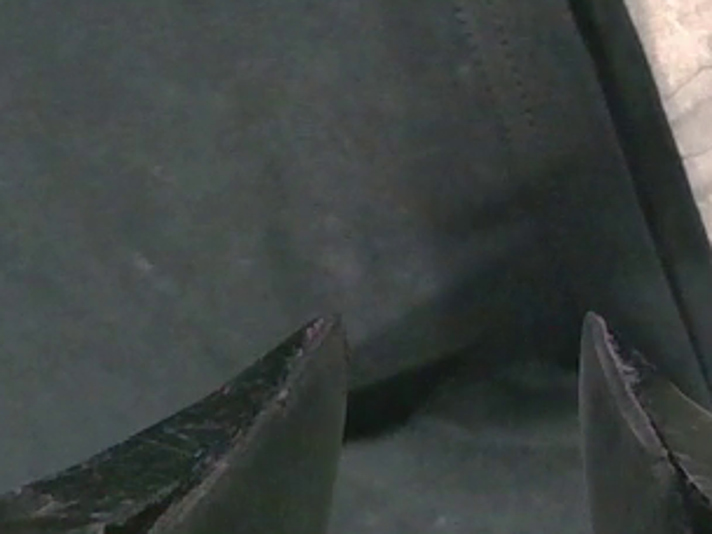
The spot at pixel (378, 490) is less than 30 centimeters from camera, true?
Yes.
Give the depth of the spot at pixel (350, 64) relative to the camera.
The spot at pixel (350, 64) sits about 16.1 centimeters away.
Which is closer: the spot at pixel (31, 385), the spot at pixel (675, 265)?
Going with the spot at pixel (675, 265).
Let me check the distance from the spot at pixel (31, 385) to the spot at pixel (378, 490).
It's about 7.9 centimeters.
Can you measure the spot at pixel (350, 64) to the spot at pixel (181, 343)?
The distance is about 7.2 centimeters.
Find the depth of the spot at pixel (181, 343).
19.8 centimeters from the camera.
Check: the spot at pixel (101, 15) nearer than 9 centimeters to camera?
No.
